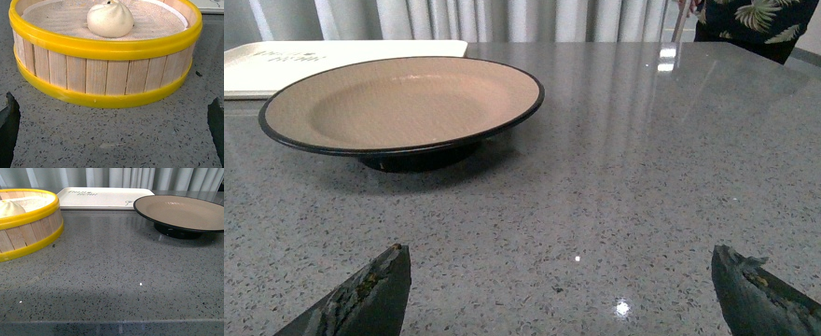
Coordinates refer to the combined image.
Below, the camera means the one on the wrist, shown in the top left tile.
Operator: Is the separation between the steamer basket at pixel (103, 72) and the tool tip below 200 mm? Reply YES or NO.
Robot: YES
